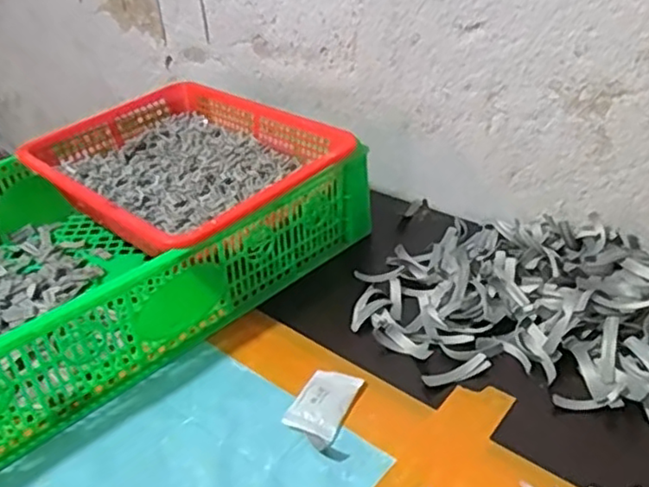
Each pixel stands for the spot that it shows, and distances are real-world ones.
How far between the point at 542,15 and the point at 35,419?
1.714 ft

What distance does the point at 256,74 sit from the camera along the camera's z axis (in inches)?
32.60

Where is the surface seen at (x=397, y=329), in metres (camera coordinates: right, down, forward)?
(0.061, 0.073, 0.552)

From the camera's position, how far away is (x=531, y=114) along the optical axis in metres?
0.613

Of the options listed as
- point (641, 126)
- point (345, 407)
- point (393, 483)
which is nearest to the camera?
point (393, 483)

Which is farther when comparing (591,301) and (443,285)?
(443,285)

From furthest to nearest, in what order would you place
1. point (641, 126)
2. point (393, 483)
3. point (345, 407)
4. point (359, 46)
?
point (359, 46)
point (641, 126)
point (345, 407)
point (393, 483)

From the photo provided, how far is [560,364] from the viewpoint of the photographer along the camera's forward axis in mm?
509

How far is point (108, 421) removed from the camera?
0.491 metres

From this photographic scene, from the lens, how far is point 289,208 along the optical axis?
600mm

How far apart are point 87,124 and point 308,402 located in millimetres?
425

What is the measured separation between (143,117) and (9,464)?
428mm

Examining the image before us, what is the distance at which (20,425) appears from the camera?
471 mm

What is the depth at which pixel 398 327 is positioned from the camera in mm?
556

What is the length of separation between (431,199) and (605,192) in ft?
0.642

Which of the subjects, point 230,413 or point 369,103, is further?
point 369,103

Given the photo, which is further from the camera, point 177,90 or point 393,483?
point 177,90

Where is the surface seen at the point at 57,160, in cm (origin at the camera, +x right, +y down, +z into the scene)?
(-28.3, -8.8, 69.0)

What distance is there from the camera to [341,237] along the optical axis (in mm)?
674

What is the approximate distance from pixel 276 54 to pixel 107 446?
1.655 ft

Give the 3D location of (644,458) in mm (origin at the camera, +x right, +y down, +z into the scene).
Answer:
(230, 155, 471)

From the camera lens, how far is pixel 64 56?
1.133 m

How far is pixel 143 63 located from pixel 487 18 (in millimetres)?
562
